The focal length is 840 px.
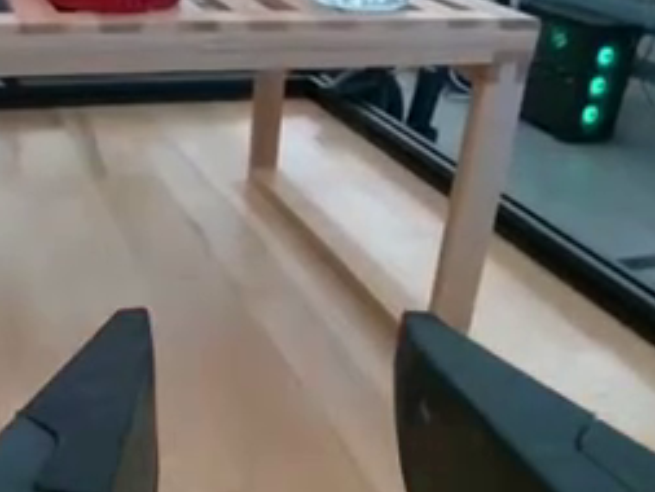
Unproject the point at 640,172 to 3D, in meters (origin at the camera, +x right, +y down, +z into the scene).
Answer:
(1.226, -0.299, 3.566)

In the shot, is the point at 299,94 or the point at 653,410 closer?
the point at 653,410

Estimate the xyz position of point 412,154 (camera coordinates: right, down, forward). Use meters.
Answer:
(0.062, -0.071, 0.663)

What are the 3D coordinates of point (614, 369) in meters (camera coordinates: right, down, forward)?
(0.136, 0.059, 0.433)

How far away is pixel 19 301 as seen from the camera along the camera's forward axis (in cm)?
40.5

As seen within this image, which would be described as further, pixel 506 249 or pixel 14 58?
pixel 506 249

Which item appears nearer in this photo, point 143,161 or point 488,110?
point 488,110

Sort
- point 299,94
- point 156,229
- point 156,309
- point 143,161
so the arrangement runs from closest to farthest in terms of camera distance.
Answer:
1. point 156,309
2. point 156,229
3. point 143,161
4. point 299,94

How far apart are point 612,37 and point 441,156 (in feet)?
10.849

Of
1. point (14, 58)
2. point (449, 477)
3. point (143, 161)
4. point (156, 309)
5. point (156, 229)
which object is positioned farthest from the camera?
point (143, 161)

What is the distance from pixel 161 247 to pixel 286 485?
201 mm

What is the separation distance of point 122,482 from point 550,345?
39.8 centimetres

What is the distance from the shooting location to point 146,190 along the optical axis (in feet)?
1.817

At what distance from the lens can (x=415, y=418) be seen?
0.097 meters

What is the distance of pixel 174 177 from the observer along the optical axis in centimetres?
58.0

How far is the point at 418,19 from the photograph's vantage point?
33.2 cm

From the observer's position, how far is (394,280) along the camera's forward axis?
484 mm

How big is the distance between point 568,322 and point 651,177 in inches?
129.69

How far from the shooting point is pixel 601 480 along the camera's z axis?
69 millimetres

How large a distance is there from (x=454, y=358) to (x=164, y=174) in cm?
51.1

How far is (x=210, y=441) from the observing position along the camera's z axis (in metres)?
0.334

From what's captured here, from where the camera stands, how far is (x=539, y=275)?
0.519m

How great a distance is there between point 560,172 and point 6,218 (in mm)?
3176
